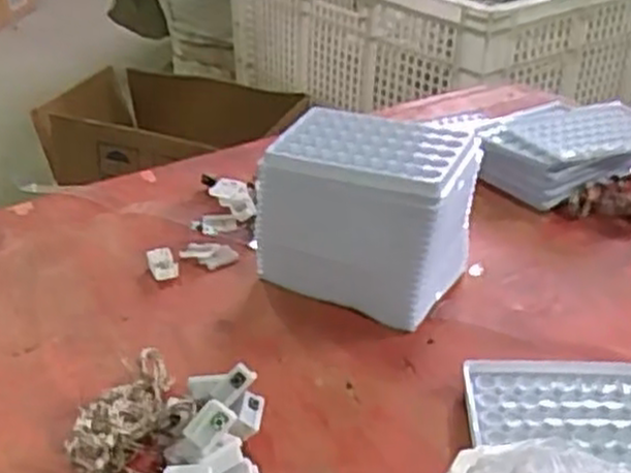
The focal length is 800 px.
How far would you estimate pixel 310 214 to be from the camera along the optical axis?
54.6 centimetres

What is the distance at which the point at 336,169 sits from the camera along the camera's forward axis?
52.6 centimetres

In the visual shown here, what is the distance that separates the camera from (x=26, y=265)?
60.3 centimetres

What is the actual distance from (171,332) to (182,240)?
104 millimetres

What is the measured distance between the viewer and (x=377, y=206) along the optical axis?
1.707 feet

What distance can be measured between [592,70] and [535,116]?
2.095 ft

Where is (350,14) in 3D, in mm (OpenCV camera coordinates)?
(55, -358, 1356)

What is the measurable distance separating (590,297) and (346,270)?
17.7cm

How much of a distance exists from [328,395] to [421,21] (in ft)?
2.801

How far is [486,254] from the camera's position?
62.6 cm

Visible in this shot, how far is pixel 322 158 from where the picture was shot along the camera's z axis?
1.760 feet

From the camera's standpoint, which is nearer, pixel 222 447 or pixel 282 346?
pixel 222 447

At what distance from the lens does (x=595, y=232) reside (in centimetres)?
66.3

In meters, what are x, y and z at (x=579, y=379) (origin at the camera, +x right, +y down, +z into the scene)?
(0.157, 0.086, 0.479)

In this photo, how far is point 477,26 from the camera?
45.67 inches

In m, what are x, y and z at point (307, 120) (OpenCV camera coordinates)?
(-0.006, -0.080, 0.576)

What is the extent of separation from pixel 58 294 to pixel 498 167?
36.8 cm

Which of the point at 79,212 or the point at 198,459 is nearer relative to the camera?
the point at 198,459

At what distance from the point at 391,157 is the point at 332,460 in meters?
0.200

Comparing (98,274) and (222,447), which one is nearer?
(222,447)

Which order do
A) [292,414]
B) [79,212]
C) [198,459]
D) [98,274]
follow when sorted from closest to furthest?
[198,459] → [292,414] → [98,274] → [79,212]

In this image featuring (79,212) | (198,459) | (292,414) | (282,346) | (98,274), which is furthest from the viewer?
(79,212)

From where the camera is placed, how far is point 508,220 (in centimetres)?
67.2
